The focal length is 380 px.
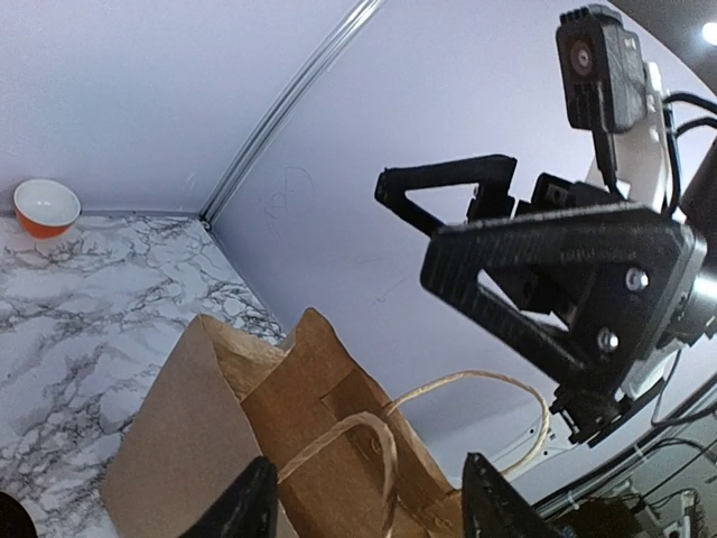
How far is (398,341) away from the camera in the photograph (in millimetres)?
729

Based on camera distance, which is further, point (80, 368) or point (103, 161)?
point (103, 161)

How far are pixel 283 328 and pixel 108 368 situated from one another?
386mm

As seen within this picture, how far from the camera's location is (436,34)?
639 mm

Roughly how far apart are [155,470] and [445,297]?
222mm

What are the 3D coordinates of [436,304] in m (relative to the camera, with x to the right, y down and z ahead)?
(0.132, 0.052, 0.692)

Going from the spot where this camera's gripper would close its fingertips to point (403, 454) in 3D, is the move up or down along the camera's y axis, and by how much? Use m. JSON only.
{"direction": "down", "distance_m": 0.066}

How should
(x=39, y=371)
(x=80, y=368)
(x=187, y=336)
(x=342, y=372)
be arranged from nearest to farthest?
(x=187, y=336) → (x=342, y=372) → (x=39, y=371) → (x=80, y=368)

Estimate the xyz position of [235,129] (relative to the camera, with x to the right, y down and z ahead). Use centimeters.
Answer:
(-27.9, -31.7, 74.4)

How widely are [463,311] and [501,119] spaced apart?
24.76 inches

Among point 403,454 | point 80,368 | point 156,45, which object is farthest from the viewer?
point 156,45

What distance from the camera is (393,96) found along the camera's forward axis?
68.7 cm

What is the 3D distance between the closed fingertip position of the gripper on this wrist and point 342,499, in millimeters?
207

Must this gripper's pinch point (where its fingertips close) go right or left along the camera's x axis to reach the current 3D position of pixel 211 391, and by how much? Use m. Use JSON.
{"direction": "left", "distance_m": 0.078}

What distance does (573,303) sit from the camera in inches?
5.95

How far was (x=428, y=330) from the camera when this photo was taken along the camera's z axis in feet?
2.31

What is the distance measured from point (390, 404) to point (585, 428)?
297 millimetres

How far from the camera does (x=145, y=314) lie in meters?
0.52

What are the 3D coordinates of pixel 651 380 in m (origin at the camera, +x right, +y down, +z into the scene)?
(0.325, 0.118, 0.334)

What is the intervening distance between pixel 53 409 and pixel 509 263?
47.8 cm

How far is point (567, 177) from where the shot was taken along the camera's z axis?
1.898 ft

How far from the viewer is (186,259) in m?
0.69

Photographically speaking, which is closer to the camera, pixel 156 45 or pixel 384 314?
pixel 156 45

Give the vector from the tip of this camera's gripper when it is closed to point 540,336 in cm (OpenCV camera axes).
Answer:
(5.1, -3.5, 1.0)

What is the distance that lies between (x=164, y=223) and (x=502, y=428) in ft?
2.62

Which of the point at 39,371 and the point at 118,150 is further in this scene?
the point at 118,150

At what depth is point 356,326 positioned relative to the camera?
0.76m
